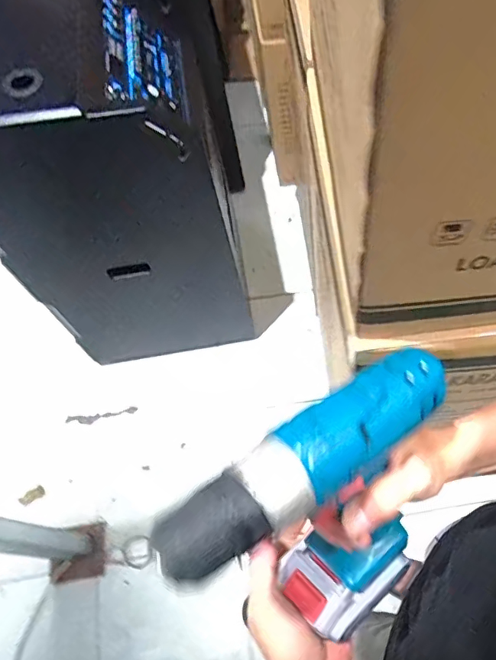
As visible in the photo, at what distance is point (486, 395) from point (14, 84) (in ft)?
3.212

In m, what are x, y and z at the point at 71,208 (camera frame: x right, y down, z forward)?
(-0.364, -0.244, 1.202)

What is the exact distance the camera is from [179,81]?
1282 millimetres

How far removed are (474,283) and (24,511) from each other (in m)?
1.420

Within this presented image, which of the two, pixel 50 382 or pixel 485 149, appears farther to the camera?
pixel 50 382

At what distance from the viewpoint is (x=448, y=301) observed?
1.929 feet

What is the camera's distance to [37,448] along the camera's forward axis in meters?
1.601

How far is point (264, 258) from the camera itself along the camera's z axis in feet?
5.941

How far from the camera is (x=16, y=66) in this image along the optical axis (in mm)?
1024

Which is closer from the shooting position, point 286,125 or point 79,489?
point 79,489

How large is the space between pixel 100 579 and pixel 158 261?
884mm

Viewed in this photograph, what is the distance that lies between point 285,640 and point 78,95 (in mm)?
974

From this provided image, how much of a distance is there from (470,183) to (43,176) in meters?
0.905

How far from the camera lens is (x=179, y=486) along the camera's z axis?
4.852 ft

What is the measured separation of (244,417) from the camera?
1.517 metres

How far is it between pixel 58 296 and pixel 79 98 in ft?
1.709

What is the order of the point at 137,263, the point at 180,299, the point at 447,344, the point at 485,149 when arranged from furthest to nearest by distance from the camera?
the point at 180,299
the point at 137,263
the point at 447,344
the point at 485,149

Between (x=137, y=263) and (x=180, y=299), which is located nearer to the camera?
(x=137, y=263)

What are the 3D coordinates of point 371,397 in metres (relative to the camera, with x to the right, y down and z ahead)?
(0.067, 0.038, 0.253)

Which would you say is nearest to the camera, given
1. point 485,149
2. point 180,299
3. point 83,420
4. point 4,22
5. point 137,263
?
point 485,149

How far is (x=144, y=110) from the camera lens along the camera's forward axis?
100.4cm

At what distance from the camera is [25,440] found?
1623mm

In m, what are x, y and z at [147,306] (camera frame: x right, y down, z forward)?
(-0.262, -0.046, 1.459)
